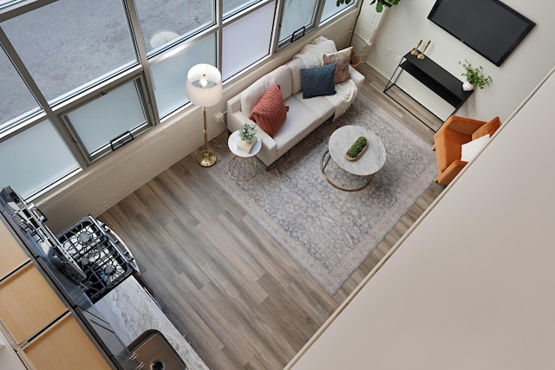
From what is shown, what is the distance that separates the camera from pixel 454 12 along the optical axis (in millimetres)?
4816

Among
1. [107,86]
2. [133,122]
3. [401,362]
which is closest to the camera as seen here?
[401,362]

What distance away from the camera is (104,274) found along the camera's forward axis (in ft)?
10.8

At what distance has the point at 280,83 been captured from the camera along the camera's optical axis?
486 centimetres

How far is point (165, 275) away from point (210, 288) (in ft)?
1.60

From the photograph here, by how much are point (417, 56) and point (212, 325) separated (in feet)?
13.9

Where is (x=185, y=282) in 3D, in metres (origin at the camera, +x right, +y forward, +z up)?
(-0.95, 4.10, -1.01)

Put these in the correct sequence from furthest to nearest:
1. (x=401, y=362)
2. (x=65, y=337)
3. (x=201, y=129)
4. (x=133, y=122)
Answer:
(x=201, y=129) > (x=133, y=122) > (x=65, y=337) > (x=401, y=362)

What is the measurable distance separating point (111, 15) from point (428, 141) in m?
4.20

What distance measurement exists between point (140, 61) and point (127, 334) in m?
2.34

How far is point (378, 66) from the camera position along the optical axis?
6.05 meters

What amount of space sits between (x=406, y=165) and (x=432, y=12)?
1933 mm

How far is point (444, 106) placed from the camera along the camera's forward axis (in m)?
5.57

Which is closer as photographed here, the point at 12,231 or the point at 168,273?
the point at 12,231

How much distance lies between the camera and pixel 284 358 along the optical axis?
152 inches

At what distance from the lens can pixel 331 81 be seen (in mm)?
5074

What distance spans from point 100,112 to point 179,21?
1060 millimetres

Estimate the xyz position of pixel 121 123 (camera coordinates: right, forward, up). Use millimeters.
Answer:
(-1475, 3777, 583)

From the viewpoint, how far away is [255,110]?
4.55 metres

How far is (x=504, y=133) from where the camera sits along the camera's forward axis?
159 cm

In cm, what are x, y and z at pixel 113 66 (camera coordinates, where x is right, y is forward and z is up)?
(-136, 329, 98)

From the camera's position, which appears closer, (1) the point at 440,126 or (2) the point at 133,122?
(2) the point at 133,122

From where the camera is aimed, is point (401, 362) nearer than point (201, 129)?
Yes
